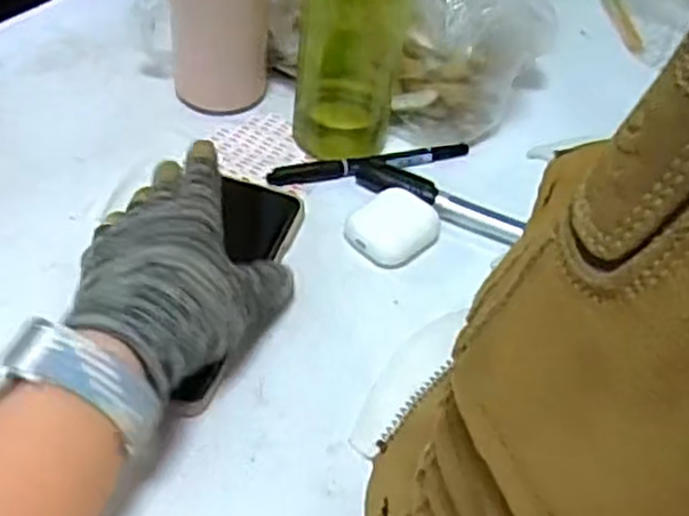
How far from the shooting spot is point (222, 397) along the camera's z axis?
0.416 meters

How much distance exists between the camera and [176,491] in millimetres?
376

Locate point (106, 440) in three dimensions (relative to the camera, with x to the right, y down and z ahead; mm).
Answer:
(-91, 70, 315)

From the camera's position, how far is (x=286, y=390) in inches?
16.57

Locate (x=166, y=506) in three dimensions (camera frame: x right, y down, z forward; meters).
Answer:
(-0.080, 0.112, 0.370)

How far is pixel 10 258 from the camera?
46.5 centimetres

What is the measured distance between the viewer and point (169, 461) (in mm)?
387

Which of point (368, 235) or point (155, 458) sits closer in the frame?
point (155, 458)

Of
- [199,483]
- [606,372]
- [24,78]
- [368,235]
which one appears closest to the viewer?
[606,372]

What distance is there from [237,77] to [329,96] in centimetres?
7.4

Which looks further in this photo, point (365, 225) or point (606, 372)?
point (365, 225)

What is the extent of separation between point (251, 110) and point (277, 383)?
0.232 m

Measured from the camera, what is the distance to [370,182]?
0.528 m

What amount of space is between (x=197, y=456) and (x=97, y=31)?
381mm

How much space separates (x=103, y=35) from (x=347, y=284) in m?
0.309

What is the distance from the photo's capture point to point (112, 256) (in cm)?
38.7

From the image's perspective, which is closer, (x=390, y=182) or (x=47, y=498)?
(x=47, y=498)

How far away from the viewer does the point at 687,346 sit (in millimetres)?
144

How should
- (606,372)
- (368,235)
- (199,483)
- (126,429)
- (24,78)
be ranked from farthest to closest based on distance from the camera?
(24,78)
(368,235)
(199,483)
(126,429)
(606,372)

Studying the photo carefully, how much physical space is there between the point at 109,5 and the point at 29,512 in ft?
1.545

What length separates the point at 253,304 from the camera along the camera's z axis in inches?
15.71

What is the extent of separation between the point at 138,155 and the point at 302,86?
117mm

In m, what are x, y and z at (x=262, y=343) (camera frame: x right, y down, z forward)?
(-0.044, 0.046, 0.441)
